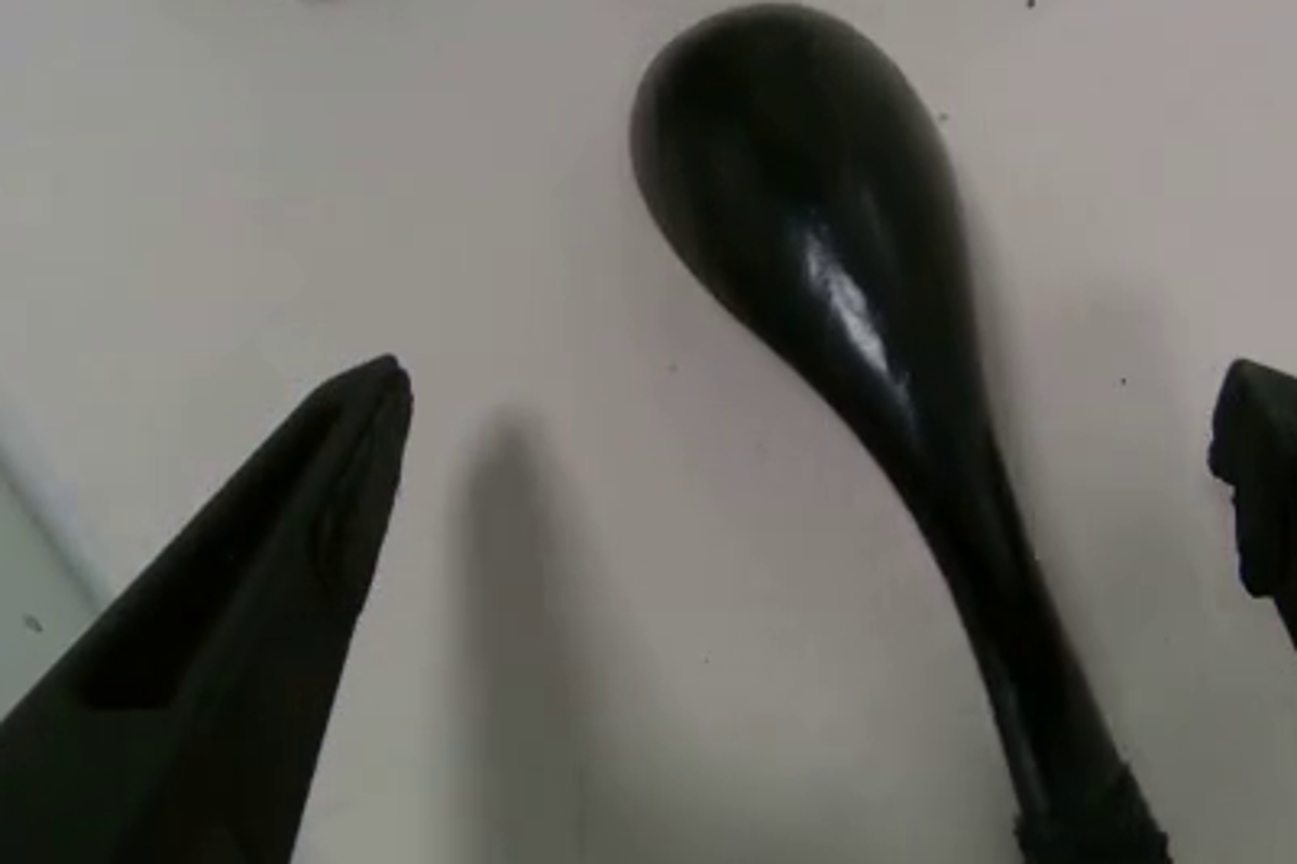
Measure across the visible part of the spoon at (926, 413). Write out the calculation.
True span ~ 12.3 cm
Edge pixels: (709, 17), (1173, 863)
Apparent span = sqrt((1173 - 709)**2 + (863 - 17)**2) = 965 px
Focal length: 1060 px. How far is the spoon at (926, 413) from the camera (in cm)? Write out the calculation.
Distance = focal length * true span / apparent span = 1060 * 12.3 / 965 = 13.5 cm
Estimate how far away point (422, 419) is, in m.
0.15
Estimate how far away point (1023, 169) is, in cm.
15.7
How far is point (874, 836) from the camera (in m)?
0.14
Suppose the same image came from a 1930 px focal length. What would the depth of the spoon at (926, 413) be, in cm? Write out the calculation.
Distance = focal length * true span / apparent span = 1930 * 12.3 / 965 = 24.6 cm
